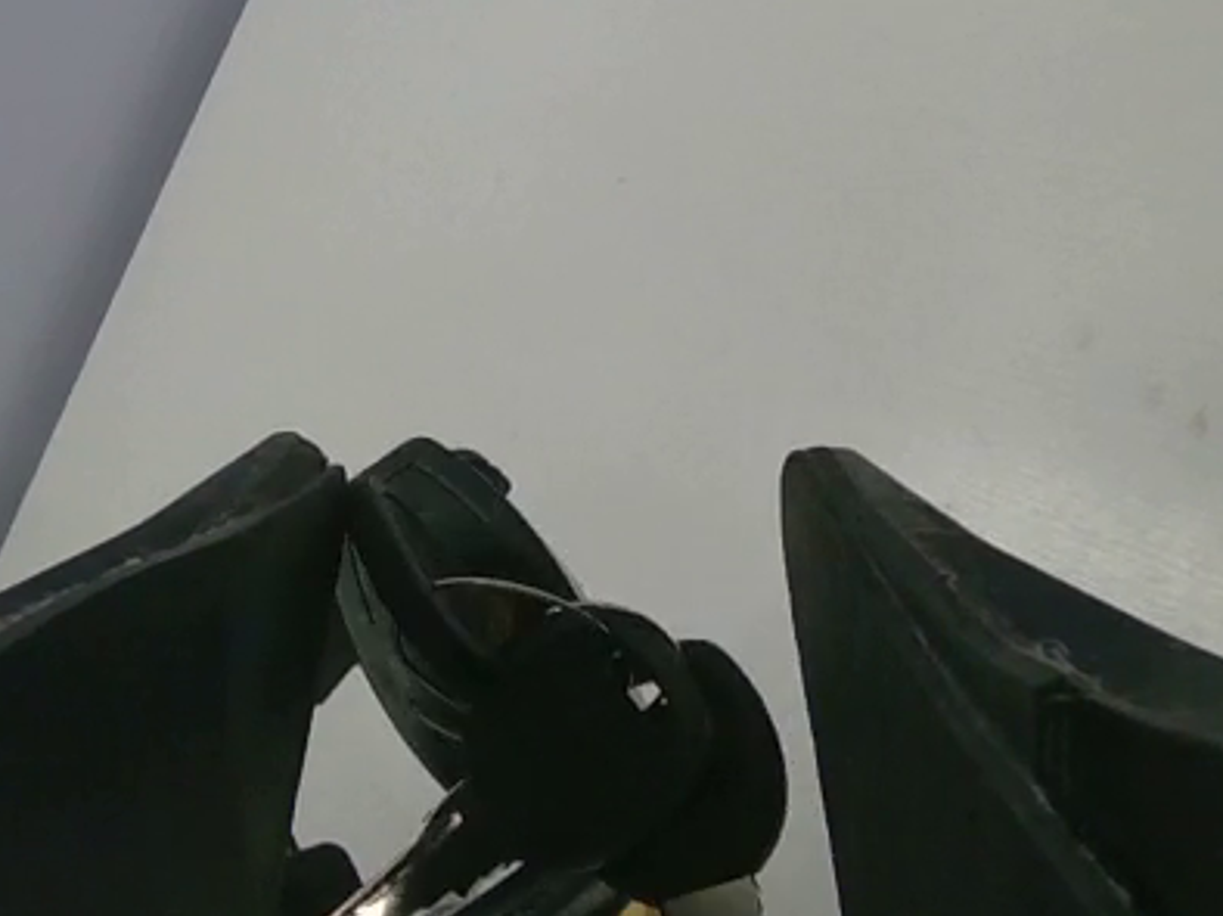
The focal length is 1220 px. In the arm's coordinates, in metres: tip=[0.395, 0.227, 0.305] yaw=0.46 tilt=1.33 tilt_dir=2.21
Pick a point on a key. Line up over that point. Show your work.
Key: at (727, 911)
Spot straight below the gripper: (1133, 674)
Gap right in the image ≈ -0.013 m
Gap up in the image ≈ -0.054 m
Image right, in the arm's axes = (cos(yaw), sin(yaw)) = (cos(0.46), sin(0.46)) = (0.896, 0.444)
Image up, in the arm's axes = (-sin(yaw), cos(yaw)) = (-0.444, 0.896)
Move = gap right * image right + gap up * image up = -0.013 * (0.896, 0.444) + (-0.054) * (-0.444, 0.896) = (0.012, -0.054) m
New position = tip + move = (0.395, 0.227) + (0.012, -0.054) = (0.407, 0.173) m
Length of the move = sqrt(0.012^2 + (-0.054)^2) = 0.055 m
Already lined up (within 0.02 m)? 0.055 >= 0.02, so no
